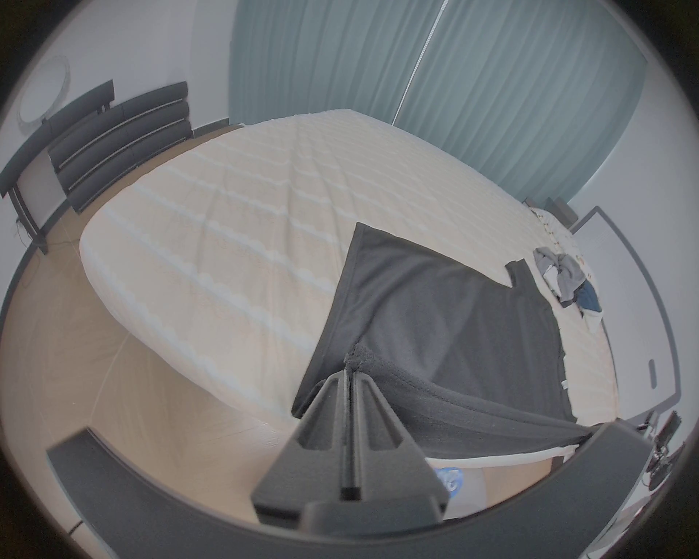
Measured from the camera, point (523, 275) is 40.4 centimeters away.
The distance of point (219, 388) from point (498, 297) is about 47.1 centimeters.
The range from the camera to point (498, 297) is 31.8 centimeters.
